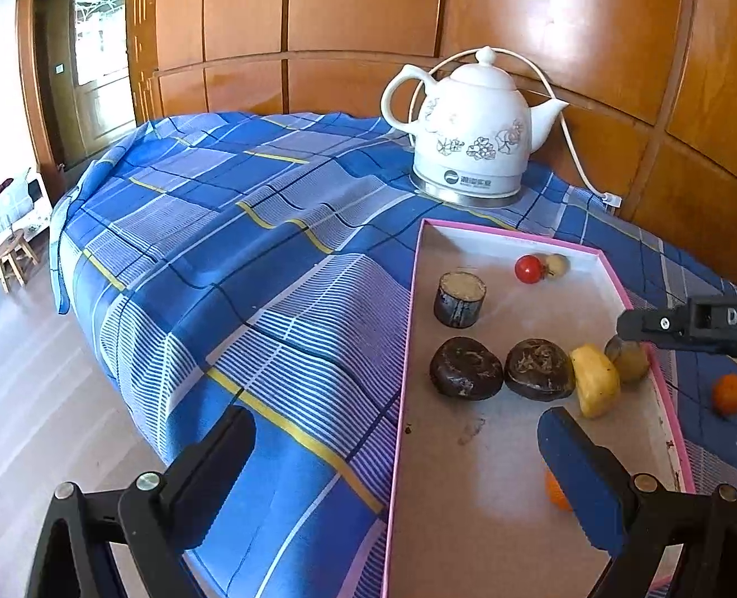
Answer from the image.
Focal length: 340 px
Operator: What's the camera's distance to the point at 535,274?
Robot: 270 millimeters.
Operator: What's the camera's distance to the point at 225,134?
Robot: 611 millimeters.
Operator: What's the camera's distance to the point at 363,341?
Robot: 218 millimeters.
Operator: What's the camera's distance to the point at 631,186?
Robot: 407 millimeters.
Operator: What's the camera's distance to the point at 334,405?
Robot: 177 millimeters.
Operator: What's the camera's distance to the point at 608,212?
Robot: 426 millimeters.
